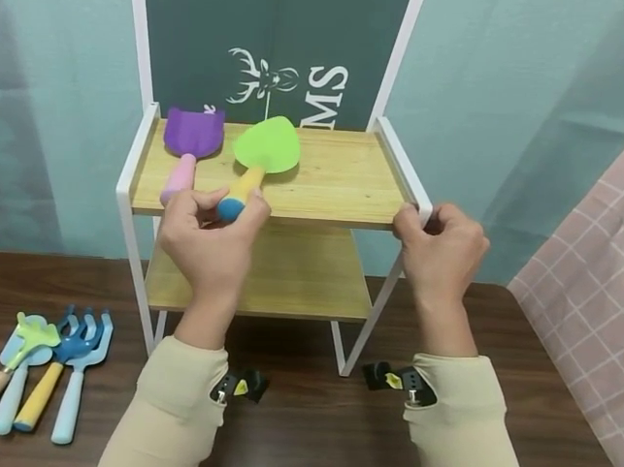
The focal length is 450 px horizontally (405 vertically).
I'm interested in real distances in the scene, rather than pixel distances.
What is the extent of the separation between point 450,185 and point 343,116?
0.216m

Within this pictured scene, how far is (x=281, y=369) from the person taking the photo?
2.171ft

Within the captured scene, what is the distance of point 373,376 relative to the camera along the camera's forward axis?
447mm

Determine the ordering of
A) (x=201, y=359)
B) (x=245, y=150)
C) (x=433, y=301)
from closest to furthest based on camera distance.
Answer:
1. (x=201, y=359)
2. (x=433, y=301)
3. (x=245, y=150)

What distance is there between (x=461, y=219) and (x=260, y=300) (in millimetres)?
258

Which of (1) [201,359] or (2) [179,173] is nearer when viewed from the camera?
(1) [201,359]

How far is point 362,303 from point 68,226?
1.677ft

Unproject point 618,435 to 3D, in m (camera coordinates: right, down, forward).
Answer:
(0.405, 0.303, 0.679)

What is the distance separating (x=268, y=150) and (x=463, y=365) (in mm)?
290

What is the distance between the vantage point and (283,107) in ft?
2.022

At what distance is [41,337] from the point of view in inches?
23.10

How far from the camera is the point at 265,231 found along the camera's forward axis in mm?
653

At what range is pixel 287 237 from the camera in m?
0.659

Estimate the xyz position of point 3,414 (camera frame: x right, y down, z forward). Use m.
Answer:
(-0.384, 0.253, 0.491)

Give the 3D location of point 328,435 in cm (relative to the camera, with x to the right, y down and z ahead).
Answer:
(2.1, 29.8, 59.6)

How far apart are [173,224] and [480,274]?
744mm

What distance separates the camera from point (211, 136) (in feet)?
1.676

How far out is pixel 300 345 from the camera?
703mm

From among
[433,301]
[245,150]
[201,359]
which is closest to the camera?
[201,359]

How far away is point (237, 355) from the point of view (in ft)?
2.151

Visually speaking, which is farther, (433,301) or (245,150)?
(245,150)

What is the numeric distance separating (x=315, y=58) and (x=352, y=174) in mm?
187
